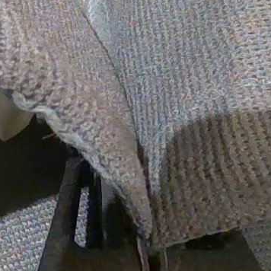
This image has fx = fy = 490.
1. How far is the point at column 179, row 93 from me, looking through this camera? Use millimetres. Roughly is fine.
103
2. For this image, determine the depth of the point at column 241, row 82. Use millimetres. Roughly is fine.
99
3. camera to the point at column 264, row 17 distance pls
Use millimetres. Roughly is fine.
107
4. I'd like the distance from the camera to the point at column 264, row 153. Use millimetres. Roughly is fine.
92
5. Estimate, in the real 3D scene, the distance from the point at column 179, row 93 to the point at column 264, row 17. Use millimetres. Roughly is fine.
25
